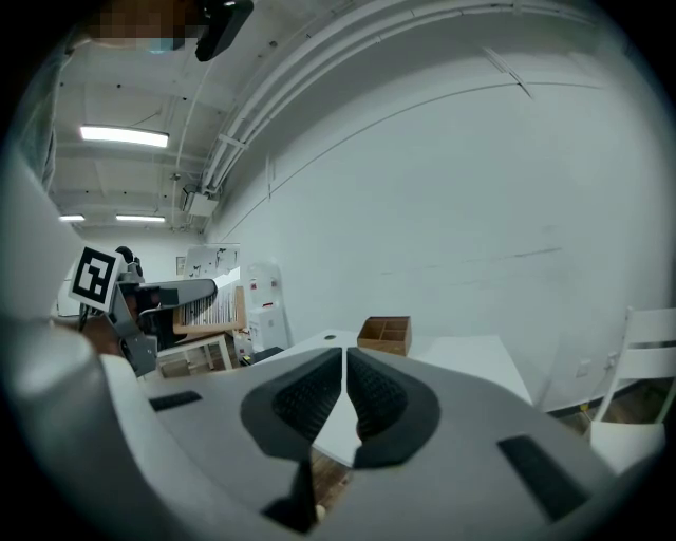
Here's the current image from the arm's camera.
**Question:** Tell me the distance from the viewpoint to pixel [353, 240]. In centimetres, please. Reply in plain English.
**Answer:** Pixel [353, 240] lies at roughly 108.5 cm from the camera.

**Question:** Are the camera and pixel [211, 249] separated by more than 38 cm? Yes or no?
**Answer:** no

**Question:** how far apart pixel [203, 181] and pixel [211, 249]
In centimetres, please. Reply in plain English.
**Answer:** Straight-line distance, pixel [203, 181] to pixel [211, 249]: 329.1 cm.

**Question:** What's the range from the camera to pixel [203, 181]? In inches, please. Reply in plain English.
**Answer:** Measured from the camera, pixel [203, 181] is 81.6 in away.

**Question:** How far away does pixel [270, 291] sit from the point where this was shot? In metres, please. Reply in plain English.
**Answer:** The estimated depth of pixel [270, 291] from the camera is 1.575 m.

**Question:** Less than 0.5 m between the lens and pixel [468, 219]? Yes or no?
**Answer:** no

